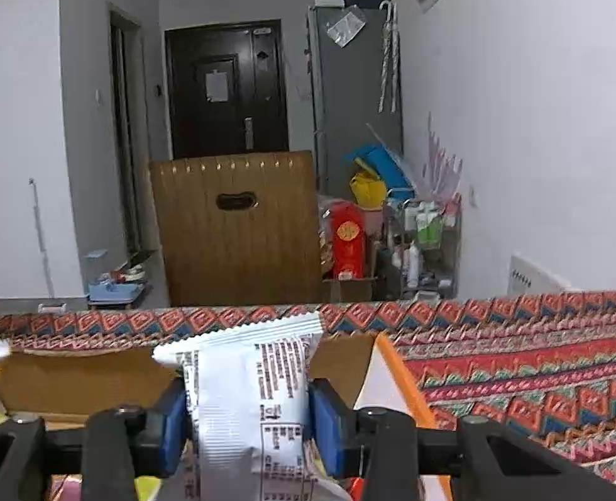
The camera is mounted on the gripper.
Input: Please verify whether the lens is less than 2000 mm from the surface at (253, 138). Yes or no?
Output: no
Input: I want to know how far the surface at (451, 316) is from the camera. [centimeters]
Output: 50.7 cm
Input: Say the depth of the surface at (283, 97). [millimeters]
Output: 4419 mm
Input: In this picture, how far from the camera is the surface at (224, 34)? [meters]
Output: 4.212 m
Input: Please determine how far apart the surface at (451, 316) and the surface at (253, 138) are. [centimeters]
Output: 422.4 cm
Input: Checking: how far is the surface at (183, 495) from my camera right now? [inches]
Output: 4.3 in
